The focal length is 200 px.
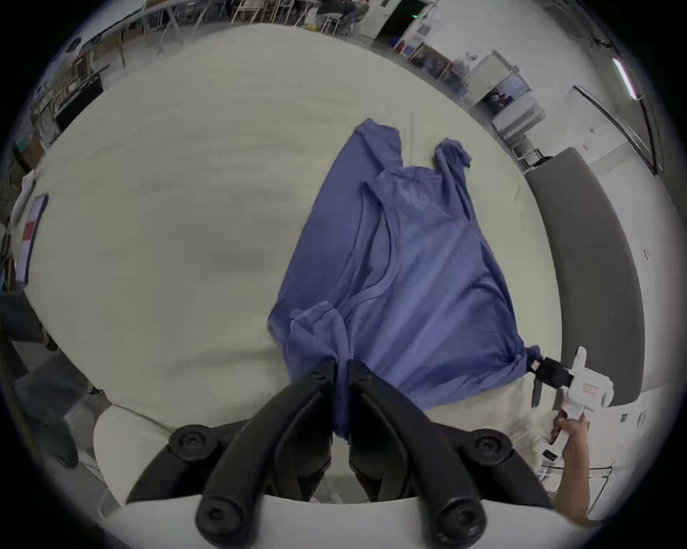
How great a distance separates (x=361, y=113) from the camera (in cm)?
33.0

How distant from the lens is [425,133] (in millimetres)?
407

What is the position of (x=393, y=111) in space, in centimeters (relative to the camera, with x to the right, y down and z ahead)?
(12.2, -40.4, 38.4)

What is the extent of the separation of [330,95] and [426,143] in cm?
24.5

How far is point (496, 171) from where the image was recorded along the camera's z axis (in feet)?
1.895

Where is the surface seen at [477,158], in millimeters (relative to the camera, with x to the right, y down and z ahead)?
(449, -396, 515)

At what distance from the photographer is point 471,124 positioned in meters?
0.697

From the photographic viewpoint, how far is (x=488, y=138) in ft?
2.538

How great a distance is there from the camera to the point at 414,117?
1.373ft

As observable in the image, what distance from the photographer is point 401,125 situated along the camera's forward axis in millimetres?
375

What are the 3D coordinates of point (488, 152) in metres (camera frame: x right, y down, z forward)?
(0.632, -0.540, 0.632)

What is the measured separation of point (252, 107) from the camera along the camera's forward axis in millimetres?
239

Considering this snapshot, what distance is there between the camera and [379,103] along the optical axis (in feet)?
1.224
